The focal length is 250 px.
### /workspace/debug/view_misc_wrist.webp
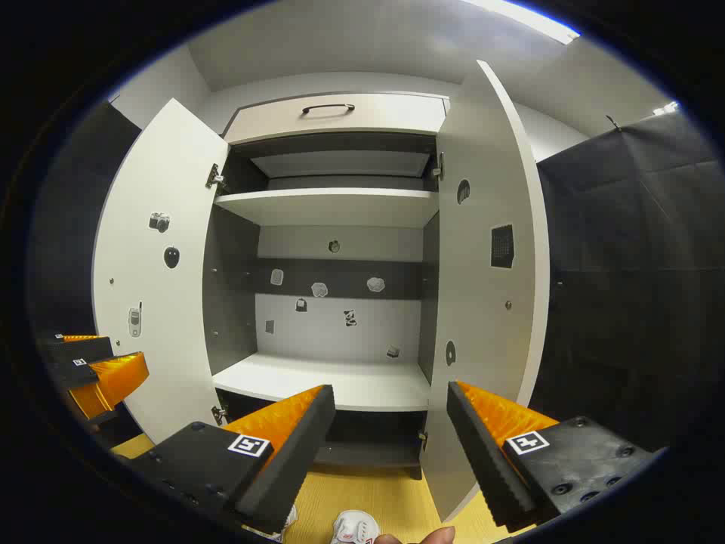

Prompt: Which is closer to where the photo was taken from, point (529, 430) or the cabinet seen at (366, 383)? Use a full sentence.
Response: In the depth comparison of point (529, 430) and the cabinet seen at (366, 383), the closer one is point (529, 430).

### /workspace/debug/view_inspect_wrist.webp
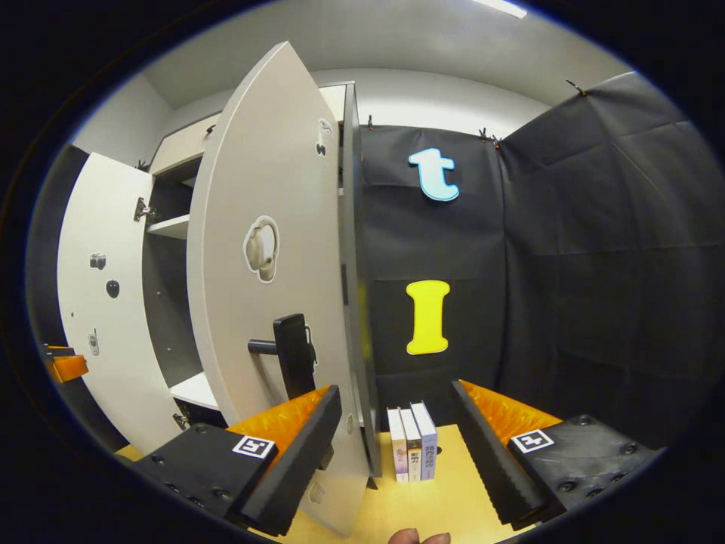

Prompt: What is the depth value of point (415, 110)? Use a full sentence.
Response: Relative to the camera, point (415, 110) sits at a depth of 0.965 m.

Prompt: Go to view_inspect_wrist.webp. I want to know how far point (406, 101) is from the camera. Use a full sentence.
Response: Point (406, 101) sits 0.967 m from the camera.

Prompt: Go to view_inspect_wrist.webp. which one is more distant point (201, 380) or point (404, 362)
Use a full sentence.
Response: In terms of distance to the camera, between point (201, 380) and point (404, 362) the larger belongs to point (404, 362).

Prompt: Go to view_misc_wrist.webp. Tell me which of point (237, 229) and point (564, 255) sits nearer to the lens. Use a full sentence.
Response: Depth-wise, of point (237, 229) and point (564, 255), the nearer is point (237, 229).

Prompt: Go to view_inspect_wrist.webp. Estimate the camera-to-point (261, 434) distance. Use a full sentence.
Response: Point (261, 434) sits 0.078 m from the camera.

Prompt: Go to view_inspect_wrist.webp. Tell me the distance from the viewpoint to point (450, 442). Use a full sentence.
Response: Point (450, 442) has a depth from the camera of 0.606 m.

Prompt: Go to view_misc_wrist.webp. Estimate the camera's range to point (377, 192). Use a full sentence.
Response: The range from the camera to point (377, 192) is 0.426 m.

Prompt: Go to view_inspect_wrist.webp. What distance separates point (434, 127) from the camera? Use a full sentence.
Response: The range from the camera to point (434, 127) is 0.962 m.

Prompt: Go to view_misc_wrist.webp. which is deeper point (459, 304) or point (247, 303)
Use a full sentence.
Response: Measured from the camera, the farther of point (459, 304) and point (247, 303) is point (247, 303).

